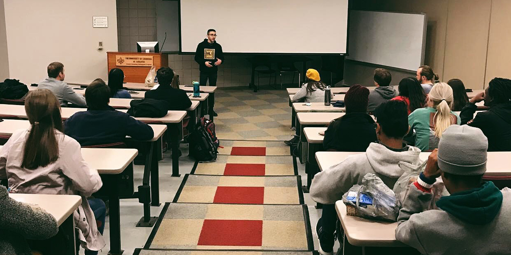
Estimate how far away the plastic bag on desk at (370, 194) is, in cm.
223.4
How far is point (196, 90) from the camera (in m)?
6.641
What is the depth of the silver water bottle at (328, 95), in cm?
594.1
